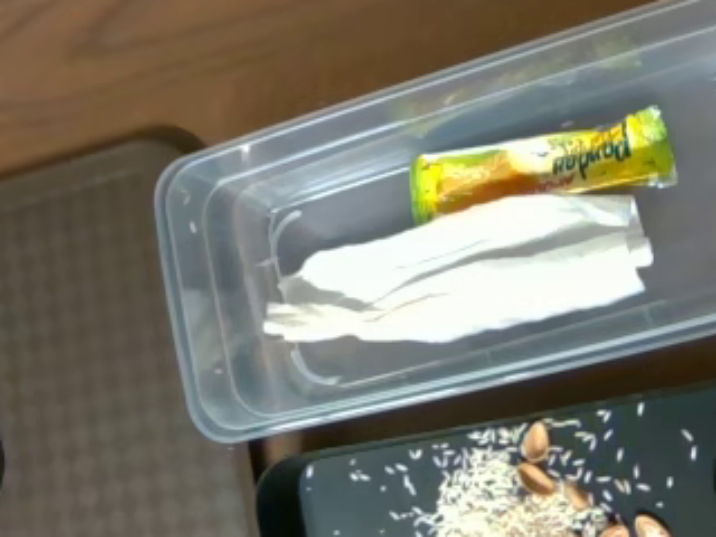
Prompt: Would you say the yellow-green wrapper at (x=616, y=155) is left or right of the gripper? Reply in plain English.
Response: Confirmed: right.

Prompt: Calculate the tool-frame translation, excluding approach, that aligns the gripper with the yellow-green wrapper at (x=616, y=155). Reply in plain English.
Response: Go 5.2 in to the right and 2.4 in down.

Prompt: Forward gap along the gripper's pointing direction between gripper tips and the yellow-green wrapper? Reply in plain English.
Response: The yellow-green wrapper is 10.6 in ahead.

